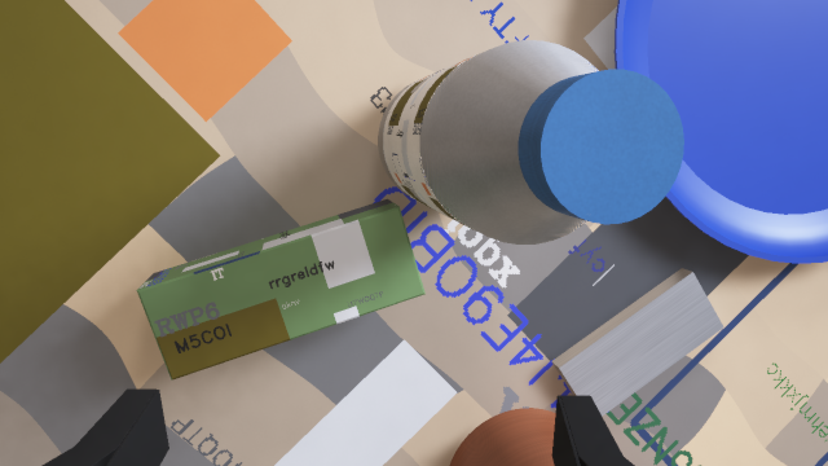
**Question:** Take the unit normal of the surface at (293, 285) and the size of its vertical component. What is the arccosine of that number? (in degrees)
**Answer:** 0

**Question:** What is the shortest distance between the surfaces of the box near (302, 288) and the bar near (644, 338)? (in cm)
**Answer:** 7.6

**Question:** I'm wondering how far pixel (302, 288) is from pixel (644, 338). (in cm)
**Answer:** 15.6

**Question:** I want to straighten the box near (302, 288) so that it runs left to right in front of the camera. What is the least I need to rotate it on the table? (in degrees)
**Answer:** 17

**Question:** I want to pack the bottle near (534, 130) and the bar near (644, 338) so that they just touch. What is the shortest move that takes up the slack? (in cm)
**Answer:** 8.4

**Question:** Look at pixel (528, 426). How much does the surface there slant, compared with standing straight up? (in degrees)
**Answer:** 1

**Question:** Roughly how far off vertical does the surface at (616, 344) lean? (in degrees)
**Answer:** 90

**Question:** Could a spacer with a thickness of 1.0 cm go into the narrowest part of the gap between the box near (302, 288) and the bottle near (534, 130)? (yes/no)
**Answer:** no

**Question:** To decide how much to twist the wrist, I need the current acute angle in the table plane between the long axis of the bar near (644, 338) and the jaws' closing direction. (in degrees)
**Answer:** 33

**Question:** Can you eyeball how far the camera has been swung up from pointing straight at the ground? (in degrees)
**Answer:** 13

